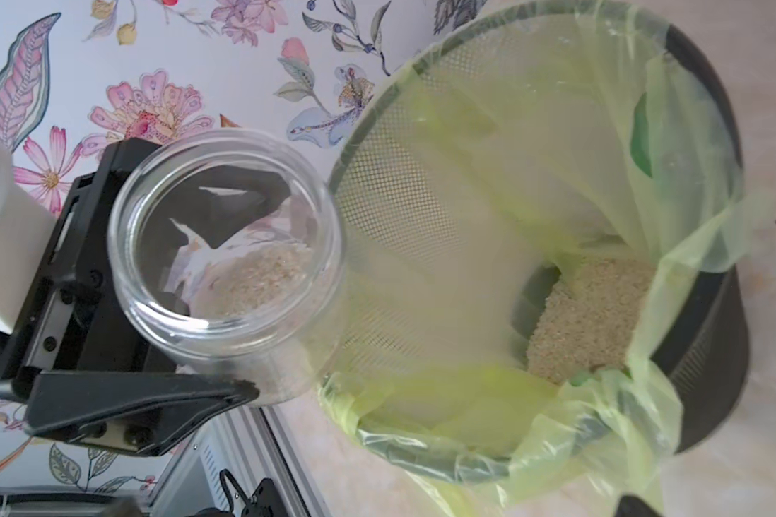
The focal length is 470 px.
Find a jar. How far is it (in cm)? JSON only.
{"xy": [199, 242], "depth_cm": 18.7}
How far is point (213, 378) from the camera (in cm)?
17.7
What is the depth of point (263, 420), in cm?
71.3
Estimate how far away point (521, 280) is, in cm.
41.7
